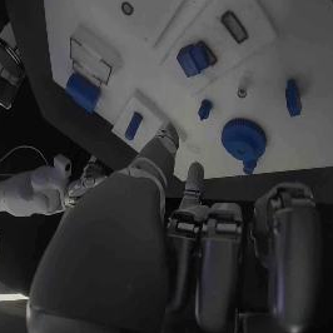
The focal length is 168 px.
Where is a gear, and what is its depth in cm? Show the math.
Position in the image: (242, 142)
Endpoints: (229, 120), (259, 158)
Size in pixels = √((259 - 229)² + (158 - 120)²) = 48 px
Actual size ≈ 5.7 cm
Depth = focal length · actual size / size in pixels = 168 · 5.7 / 48 = 19.9 cm
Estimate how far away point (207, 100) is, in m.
0.191
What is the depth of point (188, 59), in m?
0.134
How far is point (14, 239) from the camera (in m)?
1.136
